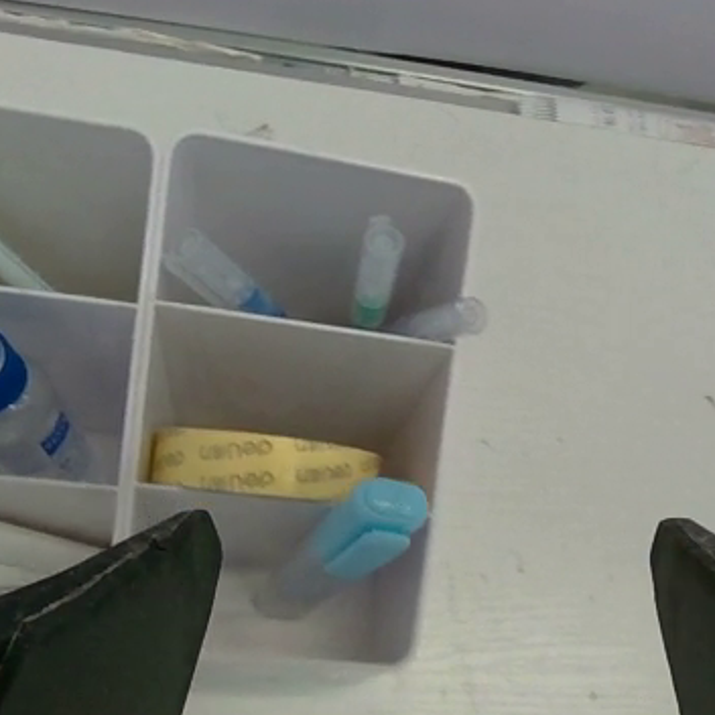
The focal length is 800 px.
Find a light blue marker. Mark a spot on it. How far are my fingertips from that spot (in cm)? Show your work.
Where the fingertips would meet: at (431, 534), depth ≈ 14.9 cm
Light blue marker: at (368, 529), depth ≈ 24.2 cm
Forward = object depth - fingertip depth = 24.2 - 14.9 = 9.3 cm
Right of the fingertips ≈ -2.2 cm
Down from the fingertips ≈ 0.9 cm
Total distance = √(forward² + right² + down²) = √(9.3² + (-2.2)² + 0.9²) = 9.6 cm
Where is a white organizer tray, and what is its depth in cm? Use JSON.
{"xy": [84, 198], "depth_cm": 25.3}
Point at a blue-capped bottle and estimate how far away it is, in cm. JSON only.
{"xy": [9, 411], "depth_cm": 23.7}
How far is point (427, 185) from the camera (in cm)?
25.2
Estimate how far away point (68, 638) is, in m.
0.096
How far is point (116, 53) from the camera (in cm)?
40.4
